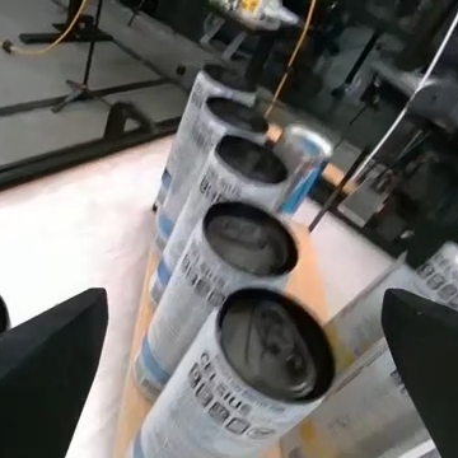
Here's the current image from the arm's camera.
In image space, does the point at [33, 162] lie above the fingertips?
yes
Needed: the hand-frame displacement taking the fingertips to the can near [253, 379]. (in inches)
0.3 inches to the right; 2.0 inches down; 1.3 inches forward
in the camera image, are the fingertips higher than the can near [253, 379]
yes
